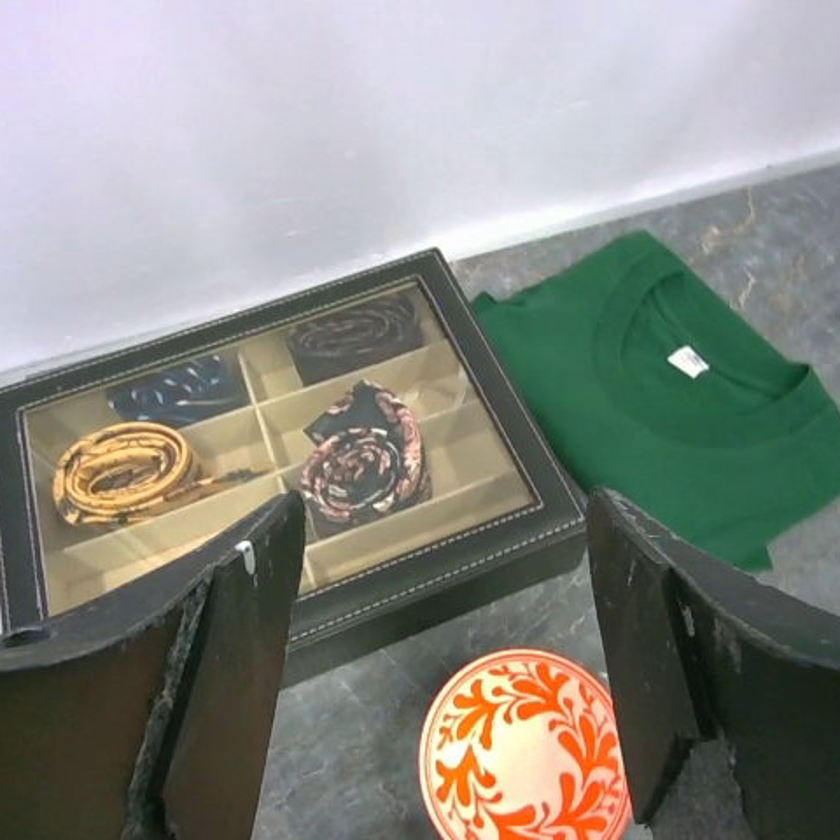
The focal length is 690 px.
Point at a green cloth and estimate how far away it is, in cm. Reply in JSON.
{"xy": [732, 450], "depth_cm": 49.1}
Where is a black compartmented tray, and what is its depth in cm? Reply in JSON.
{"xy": [359, 392], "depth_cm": 46.7}
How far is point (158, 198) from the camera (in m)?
0.507
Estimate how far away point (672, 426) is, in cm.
50.1
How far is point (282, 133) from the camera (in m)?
0.499
